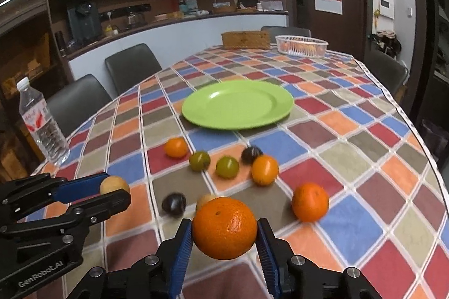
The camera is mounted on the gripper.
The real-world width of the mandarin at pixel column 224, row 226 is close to 0.037 m.
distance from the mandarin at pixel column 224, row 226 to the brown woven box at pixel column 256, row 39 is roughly 1.016 m
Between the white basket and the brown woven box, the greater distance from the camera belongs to the brown woven box.
